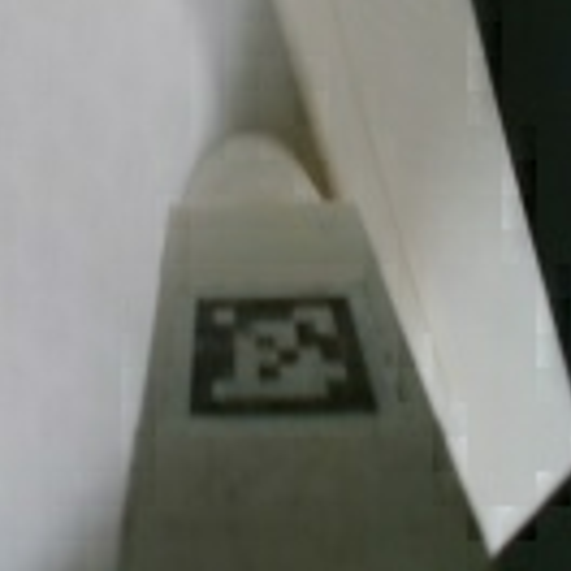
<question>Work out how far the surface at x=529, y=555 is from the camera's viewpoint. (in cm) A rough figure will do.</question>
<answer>17 centimetres.</answer>
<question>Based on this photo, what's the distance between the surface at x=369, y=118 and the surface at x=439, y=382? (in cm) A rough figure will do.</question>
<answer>3 centimetres.</answer>
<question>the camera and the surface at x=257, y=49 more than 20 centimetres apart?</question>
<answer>No.</answer>
